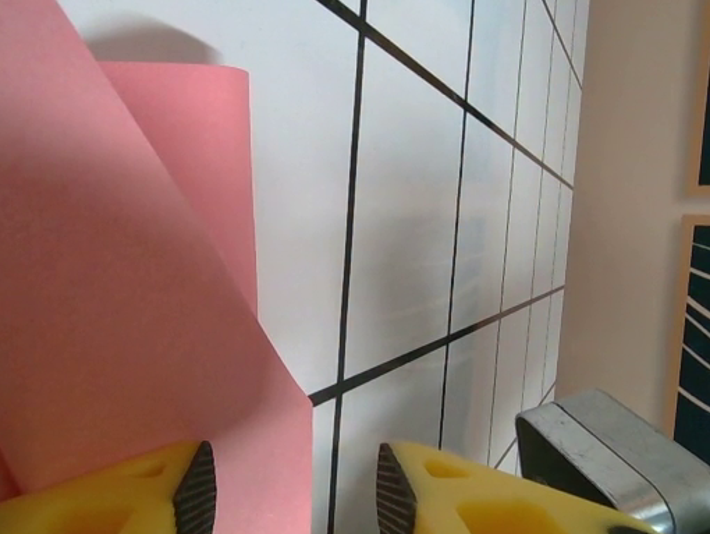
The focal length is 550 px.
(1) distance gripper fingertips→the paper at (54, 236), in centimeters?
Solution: 5.4
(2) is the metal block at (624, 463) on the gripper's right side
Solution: yes
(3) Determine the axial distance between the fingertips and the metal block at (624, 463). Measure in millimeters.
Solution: 18
